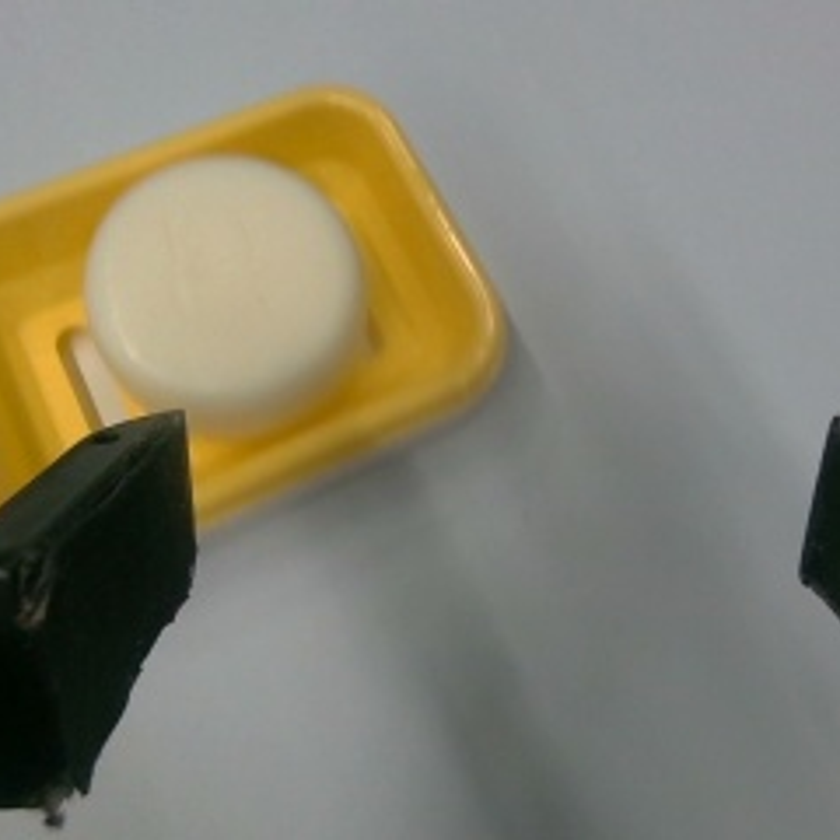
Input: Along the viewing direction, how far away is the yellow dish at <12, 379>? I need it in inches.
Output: Around 7.6 inches.
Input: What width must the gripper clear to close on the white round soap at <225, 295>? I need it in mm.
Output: Around 61 millimetres.
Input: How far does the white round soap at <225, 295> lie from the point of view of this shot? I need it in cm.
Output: Around 16.8 centimetres.
